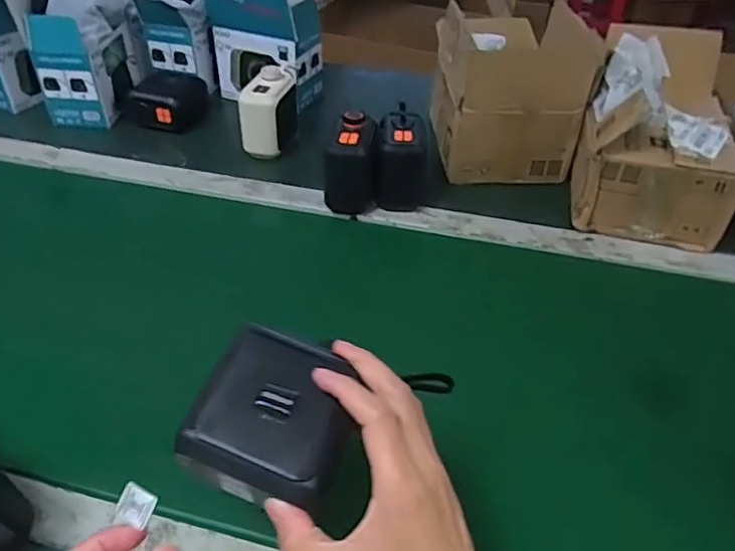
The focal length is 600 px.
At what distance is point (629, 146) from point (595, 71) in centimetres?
10.1

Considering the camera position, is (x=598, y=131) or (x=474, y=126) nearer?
(x=598, y=131)

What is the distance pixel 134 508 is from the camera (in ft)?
1.032

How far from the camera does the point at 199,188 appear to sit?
74.3 centimetres

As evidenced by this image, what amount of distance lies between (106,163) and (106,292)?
41.3cm

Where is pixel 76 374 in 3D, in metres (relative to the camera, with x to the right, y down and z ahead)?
(-0.559, 0.190, 1.133)

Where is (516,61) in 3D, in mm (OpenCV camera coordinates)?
(170, -244, 687)

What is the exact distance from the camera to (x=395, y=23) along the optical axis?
1.941 m

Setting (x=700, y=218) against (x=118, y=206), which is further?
(x=118, y=206)

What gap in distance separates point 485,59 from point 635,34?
19.8cm

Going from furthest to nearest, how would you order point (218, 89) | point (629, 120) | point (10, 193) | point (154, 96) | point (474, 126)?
1. point (10, 193)
2. point (218, 89)
3. point (154, 96)
4. point (474, 126)
5. point (629, 120)

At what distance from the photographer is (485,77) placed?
2.272 ft

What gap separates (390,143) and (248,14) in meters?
0.325

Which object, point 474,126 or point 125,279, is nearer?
point 474,126

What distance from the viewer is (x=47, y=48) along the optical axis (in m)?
0.787

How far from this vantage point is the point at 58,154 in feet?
2.660

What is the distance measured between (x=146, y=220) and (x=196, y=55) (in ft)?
1.145

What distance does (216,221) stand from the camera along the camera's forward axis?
3.642 ft

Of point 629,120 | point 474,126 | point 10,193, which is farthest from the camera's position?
point 10,193

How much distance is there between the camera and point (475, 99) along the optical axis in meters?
0.697

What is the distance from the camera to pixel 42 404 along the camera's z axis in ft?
3.618

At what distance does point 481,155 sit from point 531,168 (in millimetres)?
69

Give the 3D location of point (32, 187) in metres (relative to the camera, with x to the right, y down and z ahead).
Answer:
(-0.603, -0.159, 1.060)
